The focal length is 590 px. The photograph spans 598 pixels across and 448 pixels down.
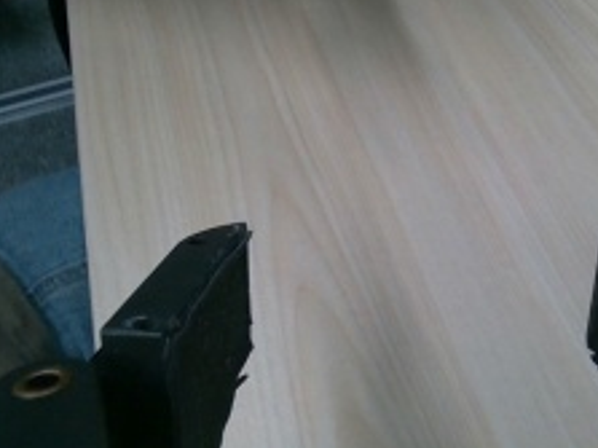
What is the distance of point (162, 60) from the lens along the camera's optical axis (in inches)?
10.33

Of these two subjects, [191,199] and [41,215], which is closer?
[191,199]

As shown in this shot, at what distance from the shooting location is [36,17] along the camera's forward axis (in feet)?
4.348

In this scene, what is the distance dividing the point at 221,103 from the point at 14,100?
1107 mm

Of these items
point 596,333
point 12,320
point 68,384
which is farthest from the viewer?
point 12,320

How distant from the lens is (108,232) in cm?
21.7

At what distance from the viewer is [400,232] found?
0.196 meters

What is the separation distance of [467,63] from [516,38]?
0.082 feet

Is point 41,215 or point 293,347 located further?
point 41,215

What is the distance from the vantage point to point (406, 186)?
0.206 m

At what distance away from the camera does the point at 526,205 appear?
0.634ft

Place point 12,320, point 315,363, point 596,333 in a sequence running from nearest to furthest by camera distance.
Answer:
point 596,333 → point 315,363 → point 12,320

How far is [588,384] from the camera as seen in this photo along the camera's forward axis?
6.24 inches

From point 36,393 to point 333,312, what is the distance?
124 mm

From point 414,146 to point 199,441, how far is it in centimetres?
15.8

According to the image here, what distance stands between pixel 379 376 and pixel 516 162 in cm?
9.2

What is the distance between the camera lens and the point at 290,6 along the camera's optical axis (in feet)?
0.881

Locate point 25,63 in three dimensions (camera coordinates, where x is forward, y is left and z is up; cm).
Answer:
(125.1, 55.2, 32.9)

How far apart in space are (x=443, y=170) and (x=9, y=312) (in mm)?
229

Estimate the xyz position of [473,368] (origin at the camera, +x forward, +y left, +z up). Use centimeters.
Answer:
(16.8, -5.2, -4.3)

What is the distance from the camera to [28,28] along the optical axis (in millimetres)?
1311

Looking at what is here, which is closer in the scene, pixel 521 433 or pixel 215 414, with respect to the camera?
pixel 215 414

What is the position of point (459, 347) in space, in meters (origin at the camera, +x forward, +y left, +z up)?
(0.172, -0.049, -0.037)
